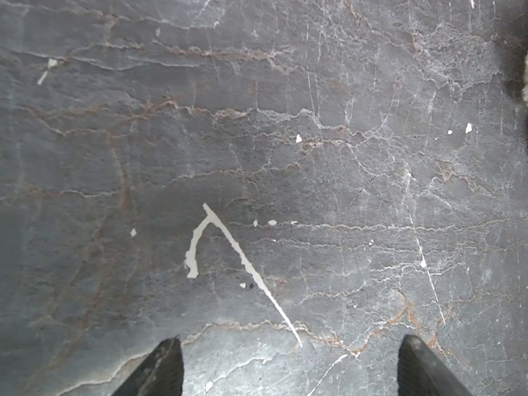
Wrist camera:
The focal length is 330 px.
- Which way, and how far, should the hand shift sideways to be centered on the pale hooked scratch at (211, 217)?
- Left by 3.0cm
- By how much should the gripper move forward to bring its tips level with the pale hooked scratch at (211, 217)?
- Around 4.1cm
